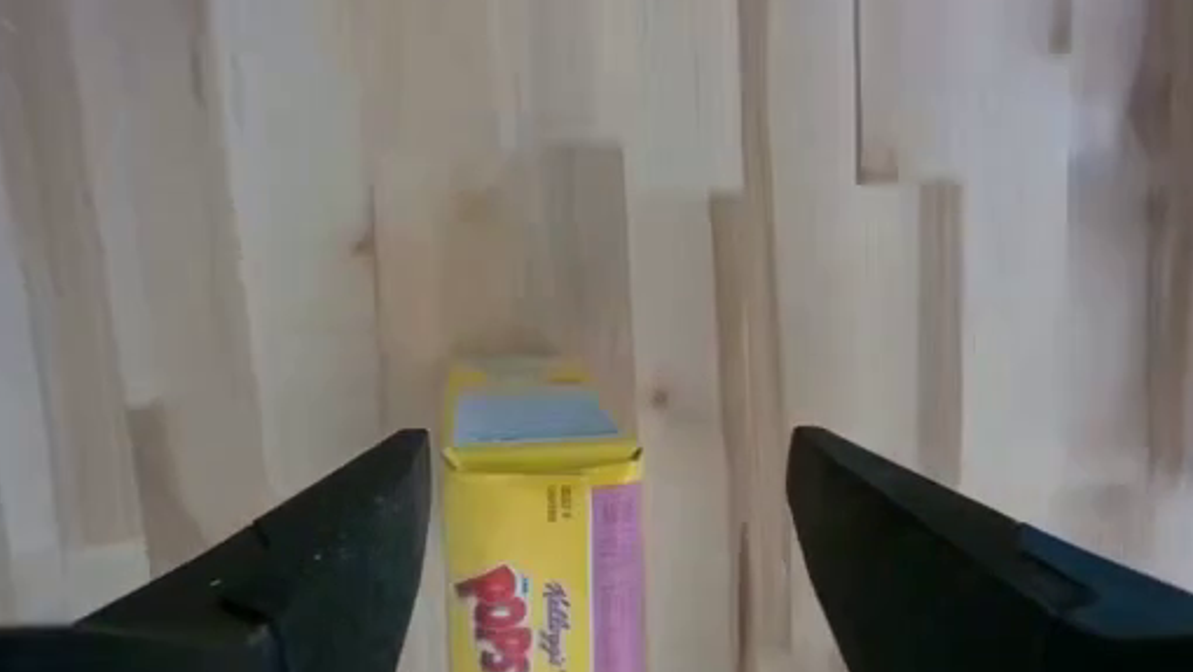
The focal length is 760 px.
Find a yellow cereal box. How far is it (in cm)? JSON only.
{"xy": [539, 453], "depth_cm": 15.6}
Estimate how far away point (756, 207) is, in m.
0.279
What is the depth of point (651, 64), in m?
0.267
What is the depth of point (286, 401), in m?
0.267
